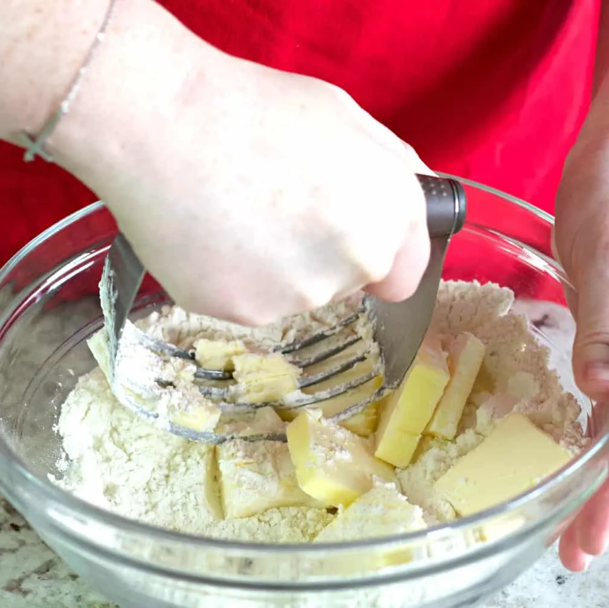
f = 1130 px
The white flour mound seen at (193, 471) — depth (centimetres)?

40 centimetres, roughly.

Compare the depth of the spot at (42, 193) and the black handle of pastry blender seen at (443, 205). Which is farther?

The spot at (42, 193).

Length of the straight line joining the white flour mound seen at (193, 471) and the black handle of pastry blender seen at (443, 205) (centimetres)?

I'd say 14 centimetres.

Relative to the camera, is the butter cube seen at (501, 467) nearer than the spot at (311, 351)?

Yes

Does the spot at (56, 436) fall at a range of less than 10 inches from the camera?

No

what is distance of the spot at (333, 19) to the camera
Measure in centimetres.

45 centimetres or so.

